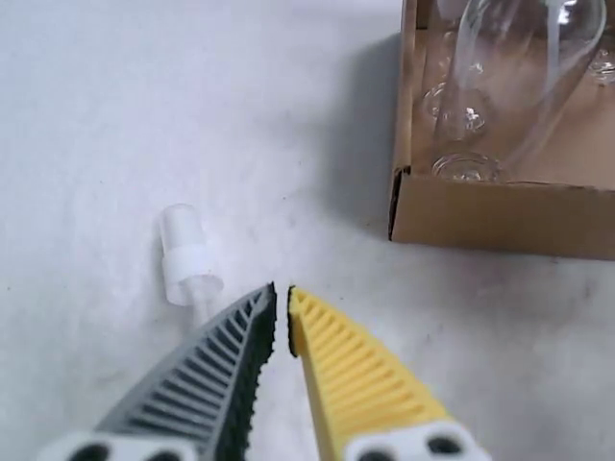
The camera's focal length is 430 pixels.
**Question:** What is the depth value of point <229, 91>?
**Answer:** About 24.2 cm.

**Question:** In terms of distance from the camera, by what margin does point <321, 46> exceed point <58, 202>?
**Answer:** Close to 4.3 cm.

**Question:** Report the depth value at point <117, 133>.
**Answer:** 23.3 cm from the camera.

**Question:** the depth at point <363, 42>?
**Answer:** That's 25.3 cm.

**Question:** From where this photo was taken, how far away is point <269, 408>?
**Answer:** 15.5 cm or so.

